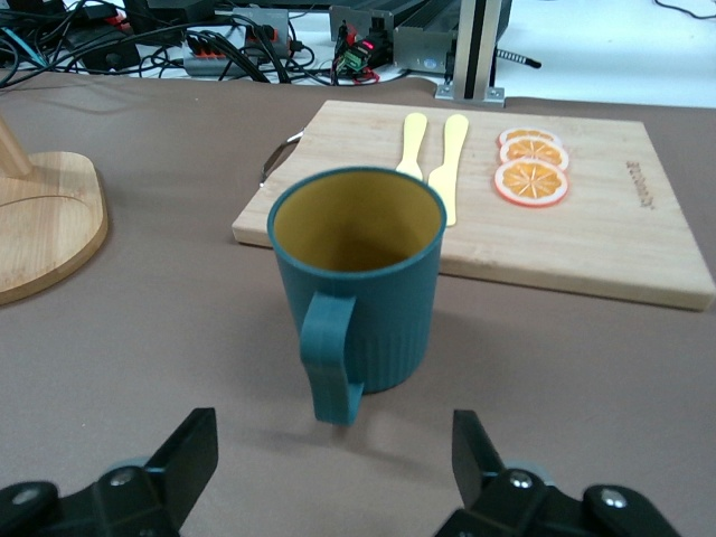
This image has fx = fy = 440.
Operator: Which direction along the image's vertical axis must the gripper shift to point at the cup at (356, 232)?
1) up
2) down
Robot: 1)
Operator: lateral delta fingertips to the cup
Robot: 7 mm right.
